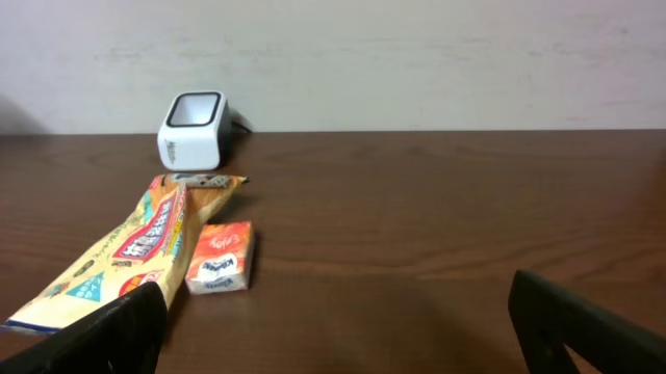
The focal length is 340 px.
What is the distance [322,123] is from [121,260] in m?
0.396

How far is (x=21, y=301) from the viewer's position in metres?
0.302

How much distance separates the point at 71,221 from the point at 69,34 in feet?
1.154

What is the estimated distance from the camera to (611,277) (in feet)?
0.980

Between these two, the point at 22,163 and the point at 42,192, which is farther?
the point at 22,163

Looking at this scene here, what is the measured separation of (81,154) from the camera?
0.570 metres

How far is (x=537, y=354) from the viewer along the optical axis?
0.082 metres

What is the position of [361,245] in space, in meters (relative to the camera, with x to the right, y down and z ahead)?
(0.033, 0.062, 0.350)

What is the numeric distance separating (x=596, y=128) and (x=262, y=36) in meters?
0.587

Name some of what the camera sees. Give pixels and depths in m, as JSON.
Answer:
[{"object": "small orange box", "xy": [222, 258], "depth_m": 0.301}, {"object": "white barcode scanner", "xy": [191, 129], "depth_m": 0.477}, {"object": "yellow snack packet", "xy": [124, 255], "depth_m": 0.303}]

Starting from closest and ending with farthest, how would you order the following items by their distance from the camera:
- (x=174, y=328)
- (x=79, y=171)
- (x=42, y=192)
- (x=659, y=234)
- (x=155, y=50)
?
(x=174, y=328), (x=659, y=234), (x=42, y=192), (x=79, y=171), (x=155, y=50)

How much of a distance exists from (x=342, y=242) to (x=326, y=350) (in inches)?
4.79

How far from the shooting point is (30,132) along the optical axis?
2.150ft

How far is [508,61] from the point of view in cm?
53.3

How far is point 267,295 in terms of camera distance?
29.8 centimetres

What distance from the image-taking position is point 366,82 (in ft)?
1.850

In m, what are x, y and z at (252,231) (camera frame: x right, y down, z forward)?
(-0.078, 0.046, 0.338)

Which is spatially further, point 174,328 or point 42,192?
point 42,192
